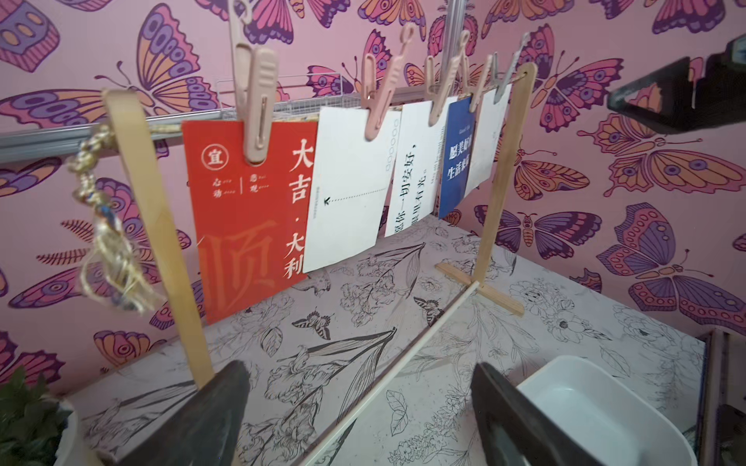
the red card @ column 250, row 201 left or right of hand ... Left.
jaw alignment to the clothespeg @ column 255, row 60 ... 0.056m to the left and 0.100m up.
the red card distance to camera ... 0.179m.
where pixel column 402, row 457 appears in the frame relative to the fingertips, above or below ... Below.
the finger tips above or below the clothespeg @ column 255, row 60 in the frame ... Below.
